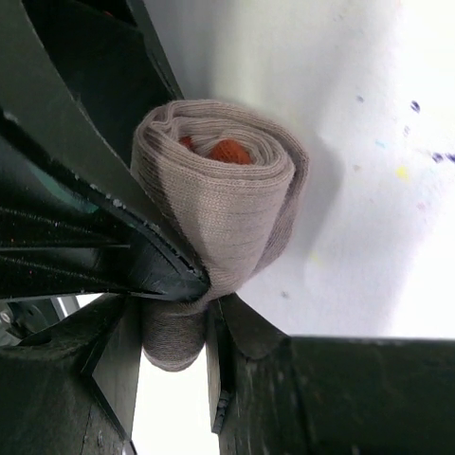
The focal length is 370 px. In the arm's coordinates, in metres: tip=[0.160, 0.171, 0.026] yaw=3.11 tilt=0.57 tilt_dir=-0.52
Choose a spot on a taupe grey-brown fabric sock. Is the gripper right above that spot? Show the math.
Taupe grey-brown fabric sock: pixel (234, 210)
Where the gripper would land: (195, 249)
Error right in the image ≈ 0.033 m
Error up in the image ≈ 0.053 m
Image right, in the arm's axes = (cos(yaw), sin(yaw)) = (cos(3.11), sin(3.11)) = (-1.000, 0.032)
Image up, in the arm's axes = (-sin(yaw), cos(yaw)) = (-0.032, -1.000)
Move = error right × image right + error up × image up = 0.033 × (-1.000, 0.032) + 0.053 × (-0.032, -1.000) = (-0.035, -0.052) m
Goal = tip + move = (0.160, 0.171) + (-0.035, -0.052) = (0.125, 0.119) m
Length of the move = √((-0.035)² + (-0.052)²) = 0.063 m
Lined up (within 0.02 m)? 0.063 ≥ 0.02, so no
